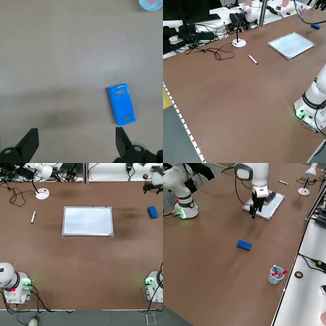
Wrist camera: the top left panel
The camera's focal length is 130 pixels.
The point at (x=115, y=29) lies at a distance from the eraser located at (x=121, y=104) of about 22.3 cm.
The distance from the camera to the eraser located at (x=121, y=104) is 35.9 cm.
The picture puts the point at (x=157, y=54) at a depth of 39.6 cm.
A straight line from the point at (x=33, y=11) to the point at (x=157, y=54) would be 39.4 cm long.
The straight-line distance between the point at (x=82, y=132) and the point at (x=150, y=61) is 30.2 cm.
The picture puts the point at (x=33, y=11) at a depth of 38.9 cm.
